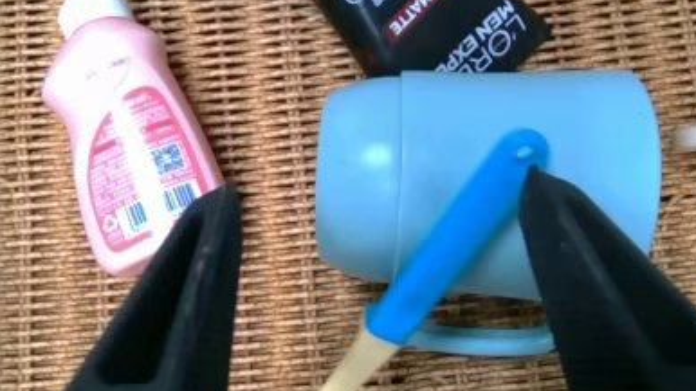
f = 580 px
Q: Which one is closer up, the surface at (493, 119) or the surface at (437, 345)? Answer in a sentence.
A: In the comparison between the surface at (493, 119) and the surface at (437, 345), the closer to the camera is the surface at (493, 119).
Q: farther from camera: the surface at (60, 301) or the blue cup at (449, 128)? Answer in a sentence.
A: Of the two, the surface at (60, 301) and the blue cup at (449, 128), the farther is the surface at (60, 301).
Q: quick check: the blue-handled spoon at (433, 265) or the surface at (82, 253) closer to cam? Answer in a sentence.
A: For the blue-handled spoon at (433, 265) versus the surface at (82, 253), closer to the camera is the blue-handled spoon at (433, 265).
Q: So how far away from us is the surface at (547, 390) in this picture? Answer in a sentence.
A: From the viewpoint of this photo, the surface at (547, 390) is 23.2 cm away.
Q: What distance separates the surface at (40, 381) from the camera? Answer in a sentence.
A: The surface at (40, 381) appears at a camera distance of 23.2 cm.
